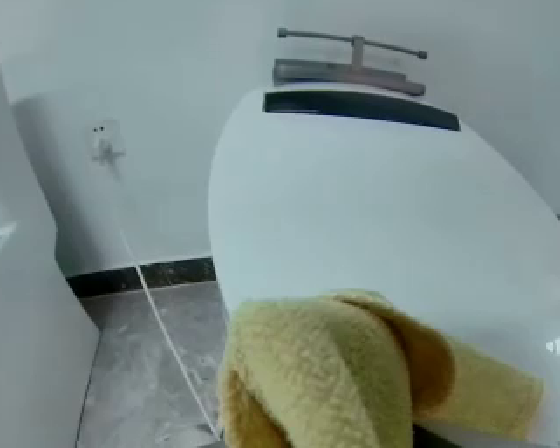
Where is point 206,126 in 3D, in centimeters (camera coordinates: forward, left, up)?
(60.1, 16.3, 21.3)

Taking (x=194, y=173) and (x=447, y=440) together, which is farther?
(x=194, y=173)

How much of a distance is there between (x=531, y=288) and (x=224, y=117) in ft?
2.021

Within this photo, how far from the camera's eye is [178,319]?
0.727 metres

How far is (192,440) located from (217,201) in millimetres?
536

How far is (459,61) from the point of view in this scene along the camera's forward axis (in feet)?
1.701

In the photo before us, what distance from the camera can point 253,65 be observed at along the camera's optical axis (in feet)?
1.767

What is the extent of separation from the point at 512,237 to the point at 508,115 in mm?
660

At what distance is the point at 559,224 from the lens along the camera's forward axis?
0.204 metres

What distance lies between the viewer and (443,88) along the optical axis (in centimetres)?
55.5

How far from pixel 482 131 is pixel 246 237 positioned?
76.1cm

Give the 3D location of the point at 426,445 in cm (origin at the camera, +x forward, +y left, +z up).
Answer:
(5.2, -4.0, -6.6)

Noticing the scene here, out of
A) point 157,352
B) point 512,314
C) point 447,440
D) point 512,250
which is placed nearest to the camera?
point 447,440

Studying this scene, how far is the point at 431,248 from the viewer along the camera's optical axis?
18.0cm

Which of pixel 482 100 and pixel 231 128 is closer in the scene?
pixel 231 128

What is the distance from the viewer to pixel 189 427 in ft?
1.574

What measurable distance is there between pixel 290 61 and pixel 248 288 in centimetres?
52.5

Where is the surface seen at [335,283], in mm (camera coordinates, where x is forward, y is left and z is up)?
(160, -34, -37)

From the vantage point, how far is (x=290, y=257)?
0.178 metres

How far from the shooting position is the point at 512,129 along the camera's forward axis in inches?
23.28

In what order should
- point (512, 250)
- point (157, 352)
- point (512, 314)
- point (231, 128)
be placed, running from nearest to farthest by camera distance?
point (512, 314) < point (512, 250) < point (231, 128) < point (157, 352)

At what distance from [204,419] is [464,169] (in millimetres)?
672

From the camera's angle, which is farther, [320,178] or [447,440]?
[320,178]
